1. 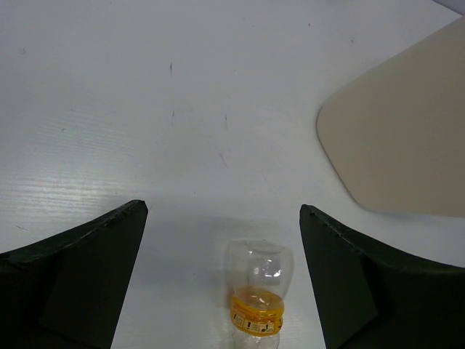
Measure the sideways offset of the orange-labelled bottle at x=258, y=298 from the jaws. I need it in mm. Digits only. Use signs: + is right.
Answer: 34
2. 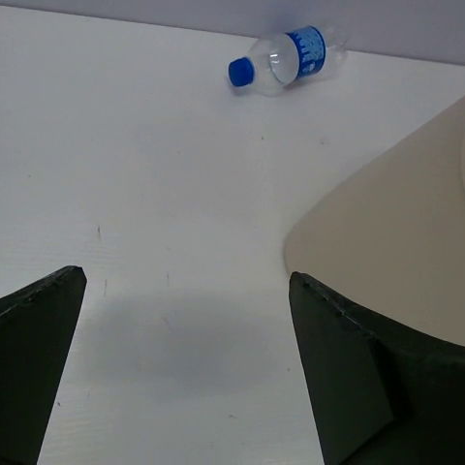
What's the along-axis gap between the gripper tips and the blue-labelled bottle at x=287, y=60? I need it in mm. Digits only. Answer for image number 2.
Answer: 360
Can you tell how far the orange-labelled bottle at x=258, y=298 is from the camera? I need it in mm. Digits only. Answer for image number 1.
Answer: 307
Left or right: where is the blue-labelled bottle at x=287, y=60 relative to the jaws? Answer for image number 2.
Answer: right
